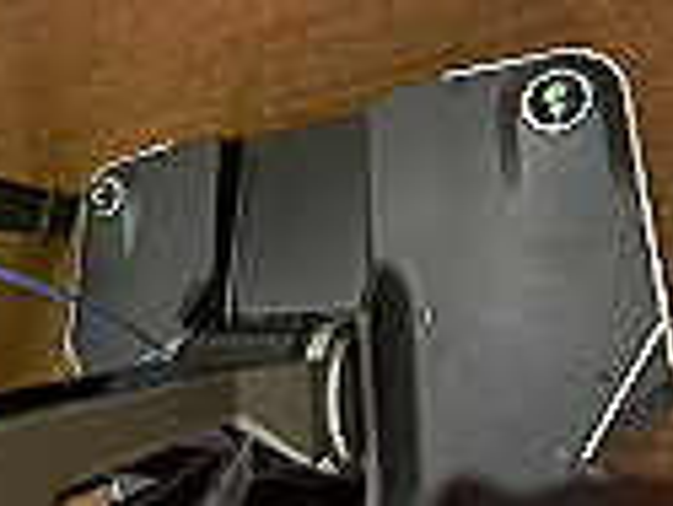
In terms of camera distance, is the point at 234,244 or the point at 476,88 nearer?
the point at 476,88

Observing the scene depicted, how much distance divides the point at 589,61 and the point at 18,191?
3.085 ft

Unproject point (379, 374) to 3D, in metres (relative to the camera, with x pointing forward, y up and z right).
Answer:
(0.431, -0.107, 0.038)

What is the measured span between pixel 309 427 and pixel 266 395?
5.1 cm

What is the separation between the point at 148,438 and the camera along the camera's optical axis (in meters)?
0.239

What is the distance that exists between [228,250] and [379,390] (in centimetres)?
25.0

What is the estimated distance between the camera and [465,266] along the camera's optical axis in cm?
42.9

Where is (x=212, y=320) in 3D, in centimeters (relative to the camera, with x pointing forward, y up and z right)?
(53.9, -7.5, -13.8)

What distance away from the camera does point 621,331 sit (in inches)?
14.82

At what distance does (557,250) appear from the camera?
40.5 centimetres

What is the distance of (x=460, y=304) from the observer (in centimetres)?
42.5

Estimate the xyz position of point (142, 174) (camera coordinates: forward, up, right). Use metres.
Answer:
(0.624, 0.101, -0.251)

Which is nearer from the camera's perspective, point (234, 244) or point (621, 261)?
point (621, 261)

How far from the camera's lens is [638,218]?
0.387m

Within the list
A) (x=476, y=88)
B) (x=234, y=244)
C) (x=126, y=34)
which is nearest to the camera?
(x=476, y=88)

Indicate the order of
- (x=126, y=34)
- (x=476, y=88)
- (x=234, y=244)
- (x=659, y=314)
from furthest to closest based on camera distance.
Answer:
(x=126, y=34) → (x=234, y=244) → (x=476, y=88) → (x=659, y=314)

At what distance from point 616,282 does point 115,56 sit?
878 mm

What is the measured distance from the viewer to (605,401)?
0.371m

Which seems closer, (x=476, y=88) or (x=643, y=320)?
(x=643, y=320)

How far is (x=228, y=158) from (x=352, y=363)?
12.63 inches

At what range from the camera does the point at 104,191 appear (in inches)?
24.74

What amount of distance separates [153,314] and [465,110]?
0.408 meters

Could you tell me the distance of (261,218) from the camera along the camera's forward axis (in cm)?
57.6
